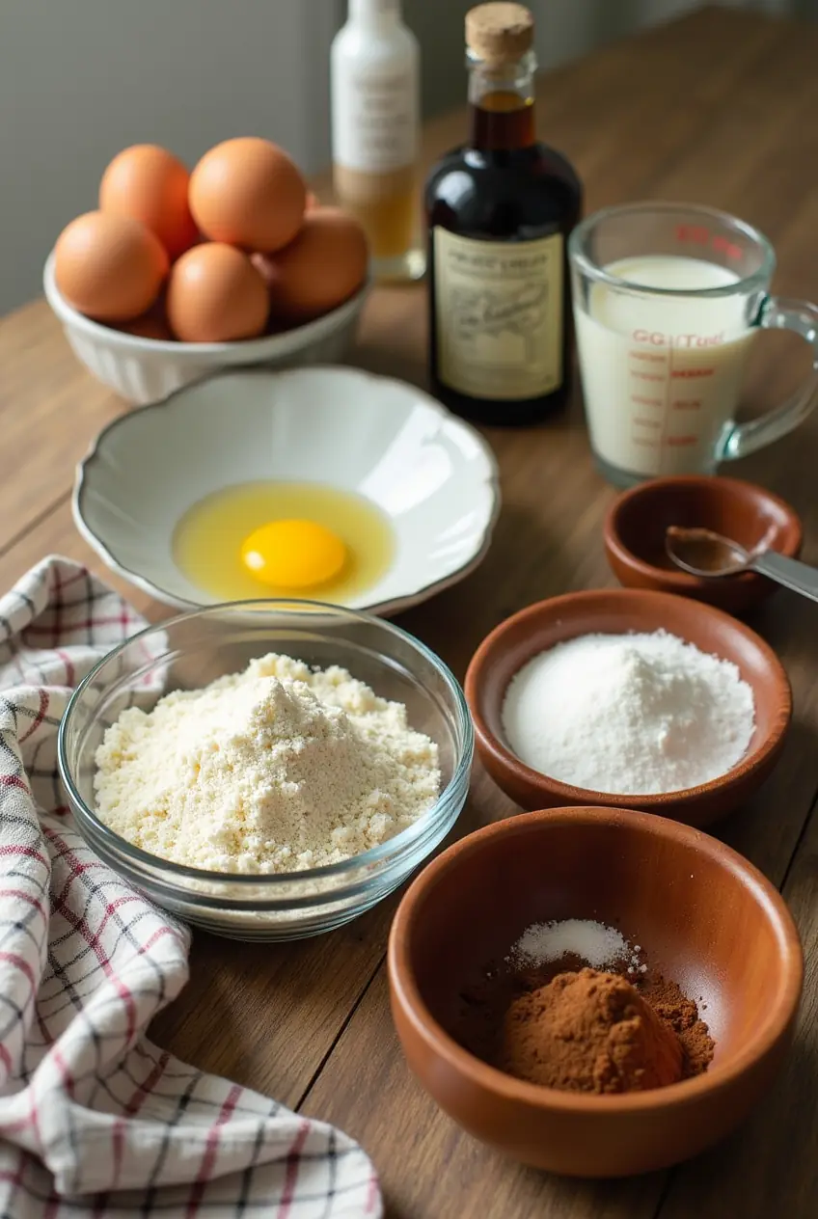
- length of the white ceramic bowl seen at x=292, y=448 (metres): 0.170
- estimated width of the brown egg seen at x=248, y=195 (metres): 0.046
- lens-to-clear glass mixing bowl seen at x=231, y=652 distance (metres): 0.739
